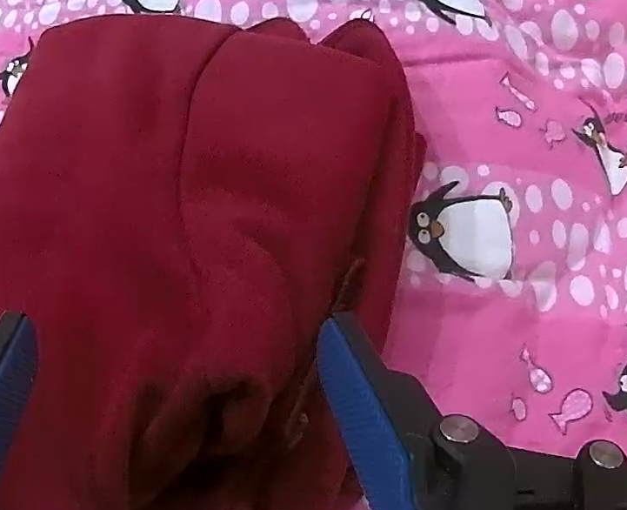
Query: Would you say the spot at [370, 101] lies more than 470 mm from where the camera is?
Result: no
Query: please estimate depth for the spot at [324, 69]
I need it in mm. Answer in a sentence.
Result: The spot at [324, 69] is at a depth of 204 mm.
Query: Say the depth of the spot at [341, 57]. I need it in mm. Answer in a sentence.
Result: The distance between the lens and the spot at [341, 57] is 207 mm.
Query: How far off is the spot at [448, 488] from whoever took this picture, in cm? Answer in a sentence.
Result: From the viewpoint of this photo, the spot at [448, 488] is 7.6 cm away.
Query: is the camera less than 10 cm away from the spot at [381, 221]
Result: no
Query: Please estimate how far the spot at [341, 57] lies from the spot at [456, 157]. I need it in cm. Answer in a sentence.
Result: The distance separating the spot at [341, 57] and the spot at [456, 157] is roughly 7.6 cm.
